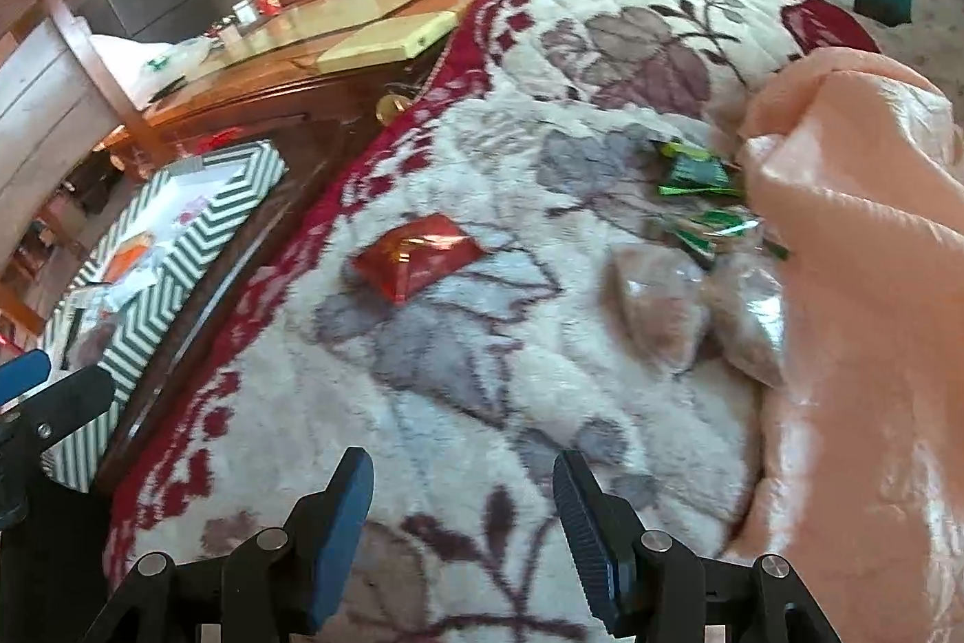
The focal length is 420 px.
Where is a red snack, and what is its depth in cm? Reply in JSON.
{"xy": [416, 253], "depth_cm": 21.7}
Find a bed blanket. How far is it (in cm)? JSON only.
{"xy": [438, 349], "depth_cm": 20.3}
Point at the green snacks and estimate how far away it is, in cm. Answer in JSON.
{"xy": [700, 173], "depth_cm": 23.0}
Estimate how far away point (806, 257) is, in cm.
17.0
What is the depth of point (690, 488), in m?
0.164
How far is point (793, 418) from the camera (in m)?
0.156
